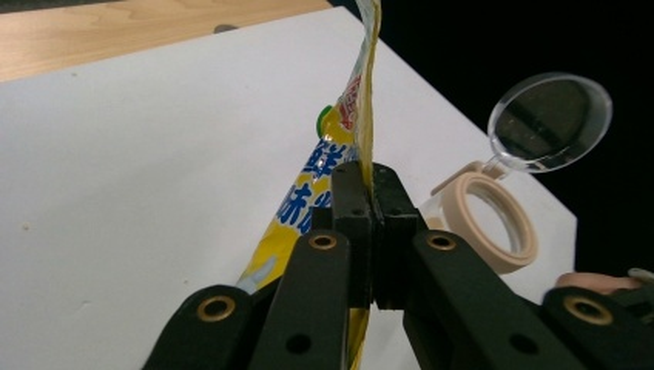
Assess if the spot at pixel x=361, y=222 is at a larger distance from the camera than the spot at pixel x=235, y=164. True or false?
false
Depth reading at the spot at pixel x=394, y=104 (metres)?
0.455 m
How far away from the viewer does the spot at pixel x=360, y=242 sit (metres)?
0.082 m
distance the spot at pixel x=235, y=164 and the spot at pixel x=23, y=134
I need it in metres.
0.139 m
In this picture, how far from the camera is the spot at pixel x=23, y=134 (metres)?
0.219 m
Estimate the camera's range to the spot at pixel x=480, y=210. I need it in metres.
0.283 m
From the spot at pixel x=480, y=210, how far is the spot at pixel x=94, y=208 (metres)?
0.288 m
